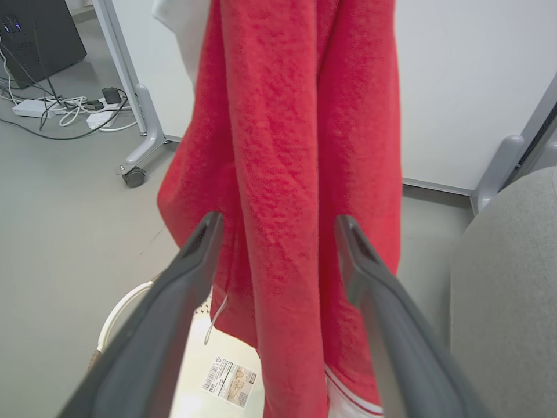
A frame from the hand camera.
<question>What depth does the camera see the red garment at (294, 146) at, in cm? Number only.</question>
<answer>9.0</answer>
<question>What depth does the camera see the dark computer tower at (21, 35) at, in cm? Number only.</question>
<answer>137.1</answer>
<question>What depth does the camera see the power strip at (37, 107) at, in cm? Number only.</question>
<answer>126.2</answer>
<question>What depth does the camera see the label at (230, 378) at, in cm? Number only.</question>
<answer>48.4</answer>
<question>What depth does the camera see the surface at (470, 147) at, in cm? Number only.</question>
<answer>62.6</answer>
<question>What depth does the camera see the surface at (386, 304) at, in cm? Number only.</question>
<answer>7.0</answer>
